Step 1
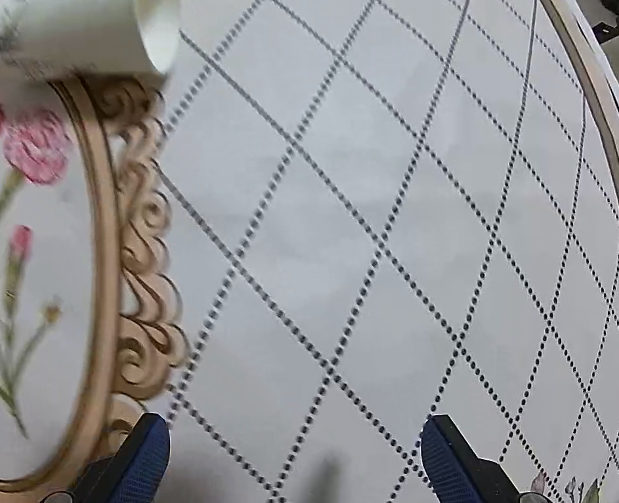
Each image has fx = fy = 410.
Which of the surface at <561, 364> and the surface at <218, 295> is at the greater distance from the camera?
The surface at <561, 364>.

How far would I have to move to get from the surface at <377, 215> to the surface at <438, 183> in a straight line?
Around 1.6 inches.

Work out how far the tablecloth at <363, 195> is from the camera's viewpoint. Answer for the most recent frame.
Around 7.5 inches.

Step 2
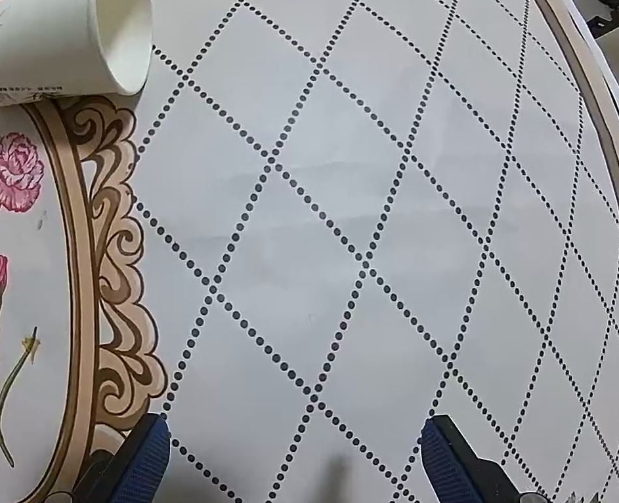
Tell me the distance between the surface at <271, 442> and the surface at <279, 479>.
Around 0.7 inches.

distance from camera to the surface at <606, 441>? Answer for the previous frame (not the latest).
Around 8.0 inches.

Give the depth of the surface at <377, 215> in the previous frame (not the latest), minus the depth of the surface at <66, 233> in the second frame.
1.3 inches.

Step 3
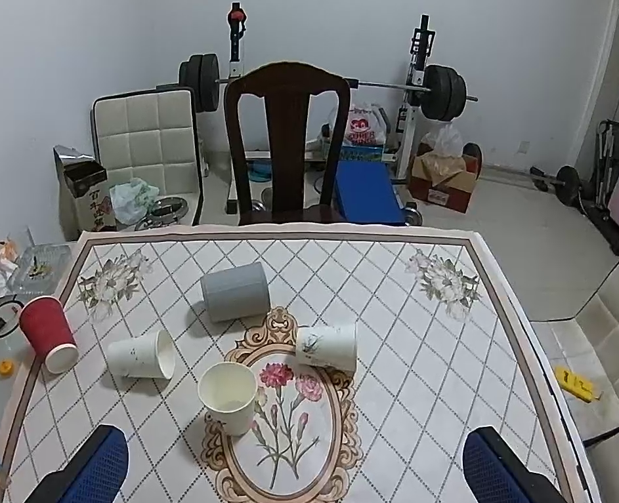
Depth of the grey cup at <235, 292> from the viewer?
Around 23.9 inches.

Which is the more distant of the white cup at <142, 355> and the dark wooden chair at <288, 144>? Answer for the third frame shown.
The dark wooden chair.

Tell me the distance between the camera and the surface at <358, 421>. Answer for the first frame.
Around 6.8 inches.

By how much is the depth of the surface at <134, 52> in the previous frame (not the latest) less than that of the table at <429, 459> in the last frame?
12.1 inches.

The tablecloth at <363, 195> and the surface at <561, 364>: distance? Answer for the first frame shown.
Around 6.1 inches.

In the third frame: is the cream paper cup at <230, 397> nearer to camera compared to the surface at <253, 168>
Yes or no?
Yes.

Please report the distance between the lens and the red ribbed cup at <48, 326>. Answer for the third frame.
Around 20.9 inches.

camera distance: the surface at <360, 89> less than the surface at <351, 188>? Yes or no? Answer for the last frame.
No.

